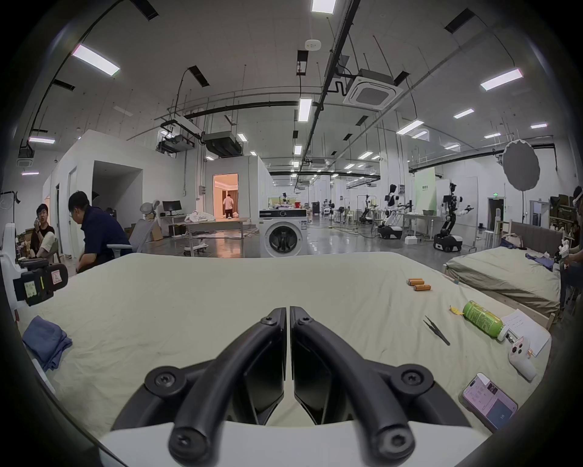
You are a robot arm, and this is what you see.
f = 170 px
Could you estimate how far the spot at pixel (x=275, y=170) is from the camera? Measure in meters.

Around 8.324 m.

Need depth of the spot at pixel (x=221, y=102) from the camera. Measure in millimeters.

About 5040 mm from the camera.

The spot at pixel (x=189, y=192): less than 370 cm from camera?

No.

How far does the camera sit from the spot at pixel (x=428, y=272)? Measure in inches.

That's 26.2 in.

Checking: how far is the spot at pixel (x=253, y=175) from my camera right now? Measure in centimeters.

I'd estimate 672.5 cm.

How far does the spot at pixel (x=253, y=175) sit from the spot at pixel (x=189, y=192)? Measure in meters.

2.672 m or so.

